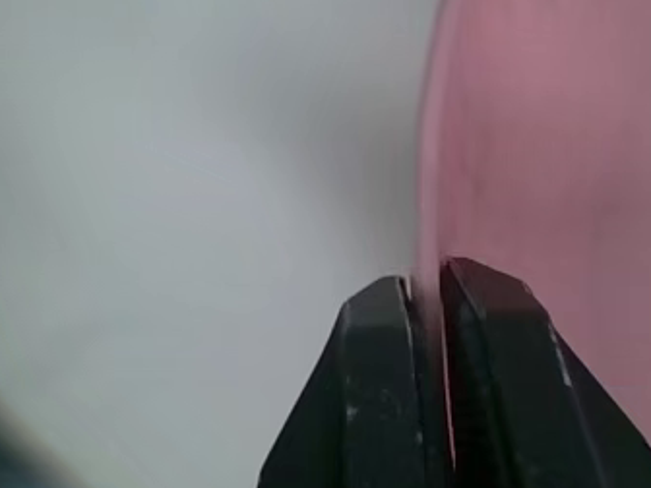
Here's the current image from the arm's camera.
- the camera and the point at (66, 341) more than 5 in apart? True or false?
= True.
- What depth does the camera see the point at (465, 454) at? Use inches. Just the number.
= 3
- Range to the point at (140, 475)? Use inches. Just the number.
= 7
- Range to the point at (260, 93)? Use inches. Just the number.
= 7
